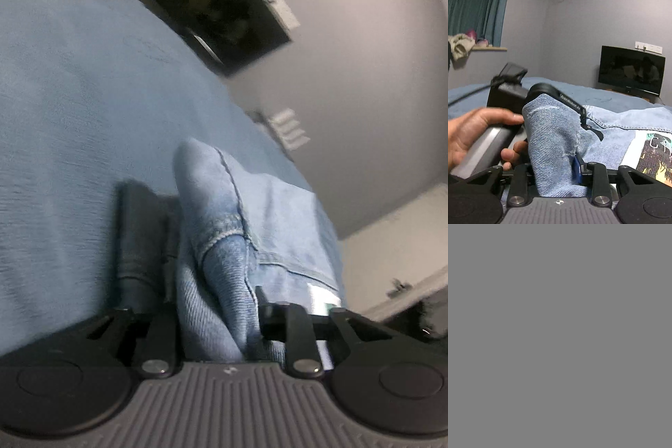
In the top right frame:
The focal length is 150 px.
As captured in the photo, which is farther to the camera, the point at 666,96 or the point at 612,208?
the point at 666,96

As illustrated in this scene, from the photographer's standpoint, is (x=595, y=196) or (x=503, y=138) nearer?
(x=595, y=196)

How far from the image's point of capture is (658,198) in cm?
4.5

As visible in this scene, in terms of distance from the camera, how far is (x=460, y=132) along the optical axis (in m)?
0.139

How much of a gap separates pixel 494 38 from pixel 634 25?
200.7cm

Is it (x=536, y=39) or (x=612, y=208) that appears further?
(x=536, y=39)

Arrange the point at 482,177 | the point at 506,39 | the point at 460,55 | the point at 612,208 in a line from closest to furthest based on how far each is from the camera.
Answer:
1. the point at 612,208
2. the point at 482,177
3. the point at 460,55
4. the point at 506,39

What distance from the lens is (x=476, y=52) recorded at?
5.391 feet

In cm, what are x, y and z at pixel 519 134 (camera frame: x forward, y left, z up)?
(18.5, 5.4, -3.0)

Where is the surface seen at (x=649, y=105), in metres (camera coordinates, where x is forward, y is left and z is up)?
(0.688, -0.496, 0.043)

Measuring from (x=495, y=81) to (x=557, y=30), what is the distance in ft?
8.031

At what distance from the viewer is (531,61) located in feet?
7.735

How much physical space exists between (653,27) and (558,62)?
1.611m

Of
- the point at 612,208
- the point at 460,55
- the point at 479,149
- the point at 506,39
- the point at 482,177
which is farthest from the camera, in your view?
the point at 506,39

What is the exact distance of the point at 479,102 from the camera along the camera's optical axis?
1.593 feet

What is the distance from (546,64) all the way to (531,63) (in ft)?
0.898

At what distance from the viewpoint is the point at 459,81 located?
1.560 meters

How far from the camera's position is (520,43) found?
2.108 meters

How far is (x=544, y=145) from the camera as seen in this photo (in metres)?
0.098

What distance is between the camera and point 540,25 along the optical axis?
7.456 ft

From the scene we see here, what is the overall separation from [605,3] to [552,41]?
3.721 ft

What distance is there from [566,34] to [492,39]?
1.175 meters

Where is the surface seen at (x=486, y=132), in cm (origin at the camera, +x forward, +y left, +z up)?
(16.2, 9.2, -2.4)
